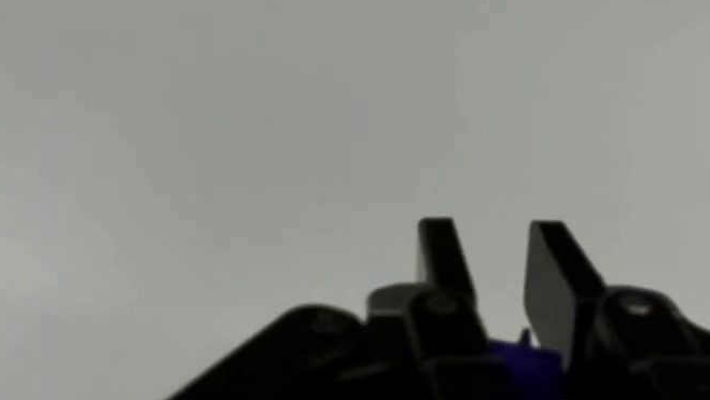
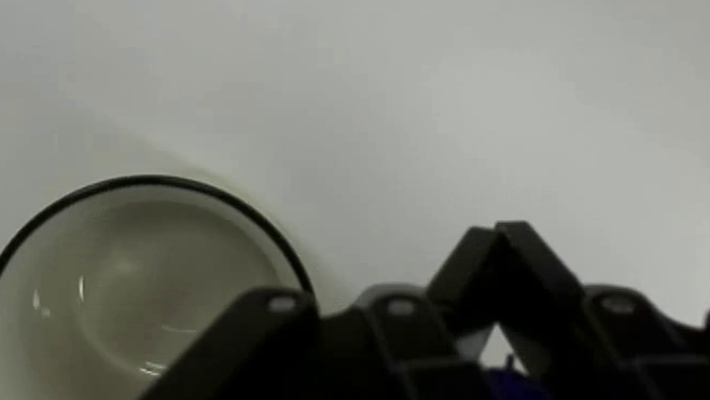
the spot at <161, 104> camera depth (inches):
11.8
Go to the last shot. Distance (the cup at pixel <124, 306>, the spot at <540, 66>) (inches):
7.4
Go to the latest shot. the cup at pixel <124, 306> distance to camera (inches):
12.0
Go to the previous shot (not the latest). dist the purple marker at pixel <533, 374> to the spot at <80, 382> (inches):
5.2
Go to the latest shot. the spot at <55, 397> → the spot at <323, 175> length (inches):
5.1
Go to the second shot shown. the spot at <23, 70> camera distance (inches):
11.6
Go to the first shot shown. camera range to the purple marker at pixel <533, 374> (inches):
5.5
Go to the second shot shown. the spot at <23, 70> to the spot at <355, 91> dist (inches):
4.9
